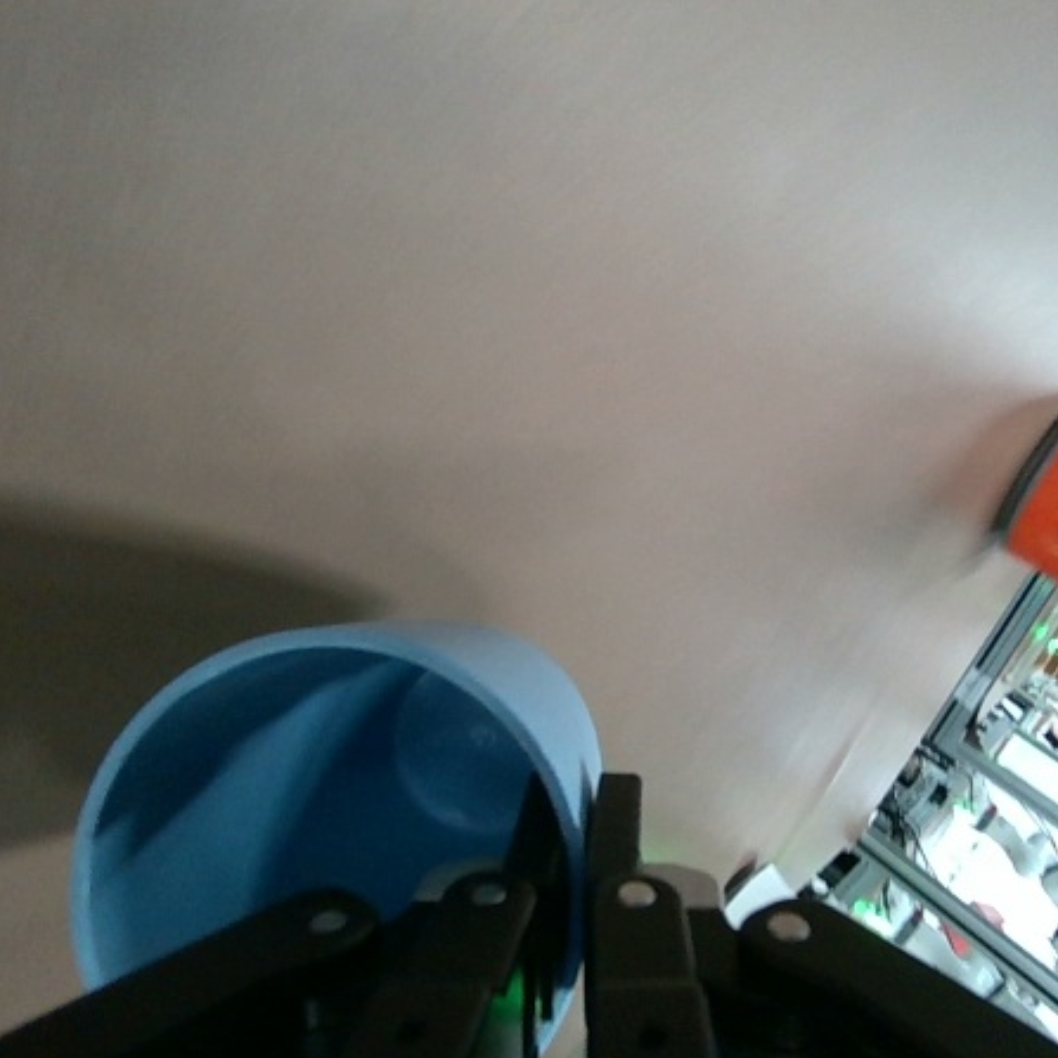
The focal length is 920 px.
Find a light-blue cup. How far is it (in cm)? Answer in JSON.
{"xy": [353, 758], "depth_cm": 21.0}
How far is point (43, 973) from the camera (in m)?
0.21
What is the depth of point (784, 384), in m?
0.35
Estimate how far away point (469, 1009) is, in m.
0.09
